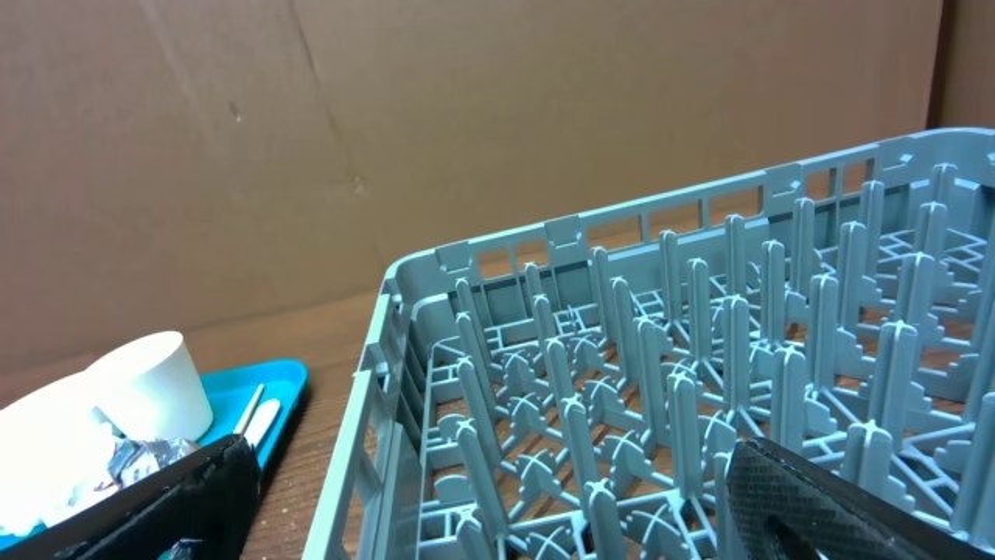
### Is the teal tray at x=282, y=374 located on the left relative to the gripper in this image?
yep

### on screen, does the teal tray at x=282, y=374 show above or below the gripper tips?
above

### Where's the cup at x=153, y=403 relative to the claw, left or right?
left

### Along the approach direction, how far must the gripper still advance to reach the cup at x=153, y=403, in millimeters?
250 millimeters

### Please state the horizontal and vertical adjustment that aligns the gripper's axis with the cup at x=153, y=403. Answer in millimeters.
left: 275 millimeters and down: 188 millimeters

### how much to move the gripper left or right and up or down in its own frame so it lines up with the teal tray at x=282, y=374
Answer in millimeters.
left: 203 millimeters and down: 210 millimeters

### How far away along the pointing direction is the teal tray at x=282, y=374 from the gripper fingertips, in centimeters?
32 centimeters

